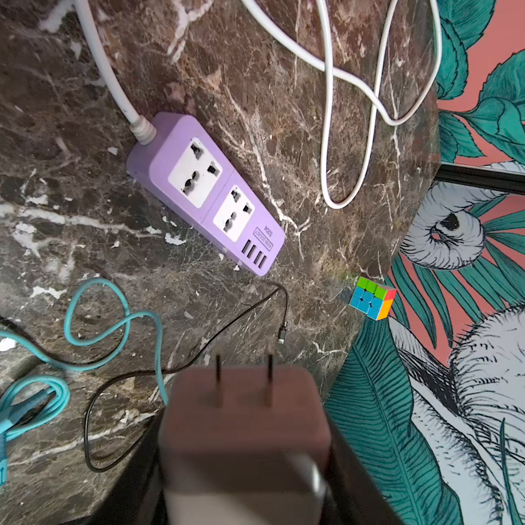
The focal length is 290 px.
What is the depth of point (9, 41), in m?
0.142
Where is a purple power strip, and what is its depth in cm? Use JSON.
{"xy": [182, 166], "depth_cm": 19.3}
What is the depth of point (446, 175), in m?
0.747
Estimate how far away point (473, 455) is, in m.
0.548
